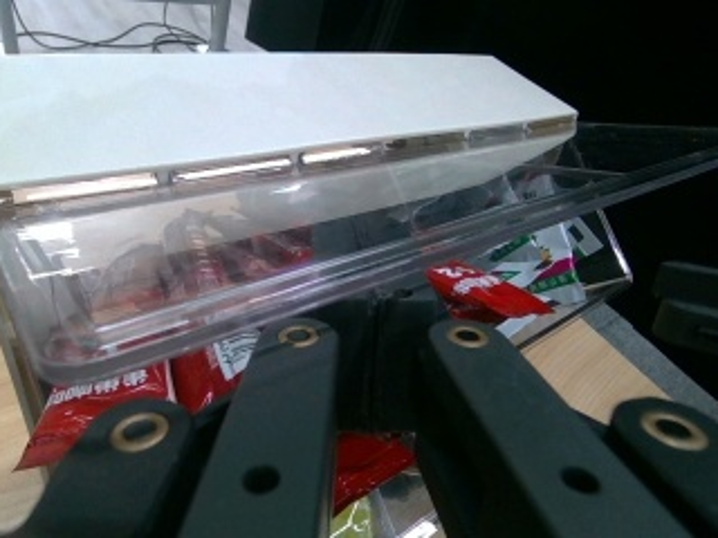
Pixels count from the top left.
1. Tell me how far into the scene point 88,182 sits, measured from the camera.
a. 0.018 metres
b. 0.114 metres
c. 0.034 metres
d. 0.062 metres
b. 0.114 metres
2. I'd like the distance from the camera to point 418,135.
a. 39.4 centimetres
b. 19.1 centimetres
b. 19.1 centimetres
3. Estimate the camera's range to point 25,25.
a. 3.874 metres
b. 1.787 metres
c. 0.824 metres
b. 1.787 metres
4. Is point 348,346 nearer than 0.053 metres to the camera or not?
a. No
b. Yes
a. No
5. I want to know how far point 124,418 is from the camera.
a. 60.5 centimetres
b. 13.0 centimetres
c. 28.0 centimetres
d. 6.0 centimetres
d. 6.0 centimetres
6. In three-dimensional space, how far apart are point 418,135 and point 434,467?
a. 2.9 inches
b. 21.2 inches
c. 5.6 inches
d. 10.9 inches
c. 5.6 inches
